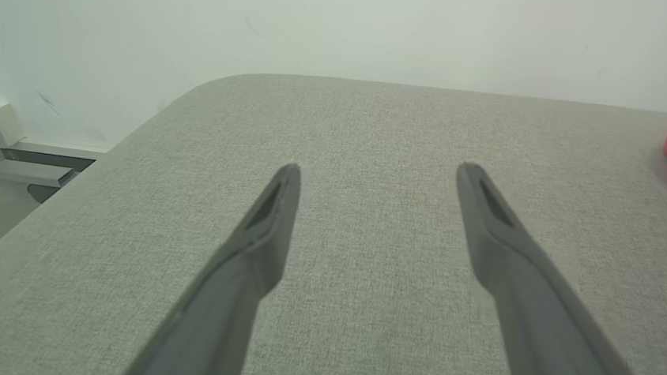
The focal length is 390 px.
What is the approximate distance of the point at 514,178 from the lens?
29.2 cm

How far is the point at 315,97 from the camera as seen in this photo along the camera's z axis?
0.43 metres

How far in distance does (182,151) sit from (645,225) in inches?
14.88

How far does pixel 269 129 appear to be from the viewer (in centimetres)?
37.6

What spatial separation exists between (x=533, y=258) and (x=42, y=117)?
1.02 metres

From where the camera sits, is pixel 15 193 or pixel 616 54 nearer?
pixel 616 54

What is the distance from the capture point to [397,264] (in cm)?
23.7

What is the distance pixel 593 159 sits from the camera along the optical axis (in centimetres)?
31.3

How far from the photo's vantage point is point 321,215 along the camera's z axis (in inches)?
10.75

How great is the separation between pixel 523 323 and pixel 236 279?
5.4 cm

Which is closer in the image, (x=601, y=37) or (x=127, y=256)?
(x=127, y=256)

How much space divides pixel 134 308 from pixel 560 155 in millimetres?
341

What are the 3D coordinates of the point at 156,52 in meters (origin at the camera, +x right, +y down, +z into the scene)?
(-0.314, -0.244, 0.703)

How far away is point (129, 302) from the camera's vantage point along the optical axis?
0.23 metres

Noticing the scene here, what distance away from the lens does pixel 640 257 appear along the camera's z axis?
0.746 ft

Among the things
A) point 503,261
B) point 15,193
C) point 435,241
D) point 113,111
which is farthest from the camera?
point 15,193

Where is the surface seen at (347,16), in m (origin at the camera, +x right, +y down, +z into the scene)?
(0.024, -0.275, 0.598)

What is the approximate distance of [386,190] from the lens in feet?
0.95

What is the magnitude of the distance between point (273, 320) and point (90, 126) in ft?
2.60

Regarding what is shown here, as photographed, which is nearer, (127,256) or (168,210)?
(127,256)

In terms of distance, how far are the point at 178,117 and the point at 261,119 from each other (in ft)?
0.31

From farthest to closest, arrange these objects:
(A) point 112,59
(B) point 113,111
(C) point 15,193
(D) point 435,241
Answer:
(C) point 15,193
(B) point 113,111
(A) point 112,59
(D) point 435,241

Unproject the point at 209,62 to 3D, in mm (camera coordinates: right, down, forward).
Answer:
(-217, -224, 693)
